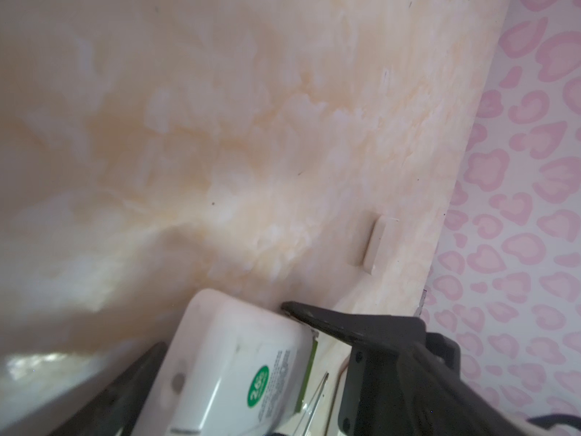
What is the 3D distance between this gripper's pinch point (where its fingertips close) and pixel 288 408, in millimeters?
61

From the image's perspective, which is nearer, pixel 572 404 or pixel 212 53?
pixel 212 53

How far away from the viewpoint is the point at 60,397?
0.072m

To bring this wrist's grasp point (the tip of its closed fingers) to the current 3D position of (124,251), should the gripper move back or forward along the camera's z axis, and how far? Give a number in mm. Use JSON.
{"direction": "back", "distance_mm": 19}

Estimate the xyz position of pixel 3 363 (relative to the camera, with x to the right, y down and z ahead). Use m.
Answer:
(-0.074, 0.035, 0.060)

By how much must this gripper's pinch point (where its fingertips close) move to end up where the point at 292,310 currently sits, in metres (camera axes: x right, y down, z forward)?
(0.004, 0.000, 0.048)

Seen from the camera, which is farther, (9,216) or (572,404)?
(572,404)

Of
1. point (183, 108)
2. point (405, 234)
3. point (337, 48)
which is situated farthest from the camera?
point (405, 234)

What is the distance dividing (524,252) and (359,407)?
0.640 meters

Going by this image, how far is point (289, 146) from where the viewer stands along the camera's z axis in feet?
0.386

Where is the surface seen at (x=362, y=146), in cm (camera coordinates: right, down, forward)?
(5.1, -4.7, 17.4)

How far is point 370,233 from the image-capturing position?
0.234 m

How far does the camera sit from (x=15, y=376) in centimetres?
6.3

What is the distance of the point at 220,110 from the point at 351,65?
0.296ft

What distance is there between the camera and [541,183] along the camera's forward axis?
519 millimetres

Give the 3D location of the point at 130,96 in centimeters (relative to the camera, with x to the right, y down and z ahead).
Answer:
(-4.4, -3.1, 6.5)

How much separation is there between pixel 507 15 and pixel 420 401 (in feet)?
2.267

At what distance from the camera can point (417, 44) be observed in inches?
7.70

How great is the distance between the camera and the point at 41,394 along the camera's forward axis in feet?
0.225

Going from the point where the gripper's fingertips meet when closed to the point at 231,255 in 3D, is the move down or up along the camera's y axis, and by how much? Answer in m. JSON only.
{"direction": "up", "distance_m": 0.035}

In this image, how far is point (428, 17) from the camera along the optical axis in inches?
7.73

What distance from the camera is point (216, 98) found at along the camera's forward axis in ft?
0.275

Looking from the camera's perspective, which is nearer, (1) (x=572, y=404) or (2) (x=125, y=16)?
(2) (x=125, y=16)

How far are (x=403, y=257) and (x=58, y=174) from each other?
393 mm

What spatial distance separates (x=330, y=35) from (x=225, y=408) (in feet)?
0.504

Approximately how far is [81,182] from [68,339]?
0.044 metres

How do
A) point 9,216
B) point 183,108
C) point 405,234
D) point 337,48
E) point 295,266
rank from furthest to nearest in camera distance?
point 405,234 > point 295,266 > point 337,48 > point 183,108 > point 9,216
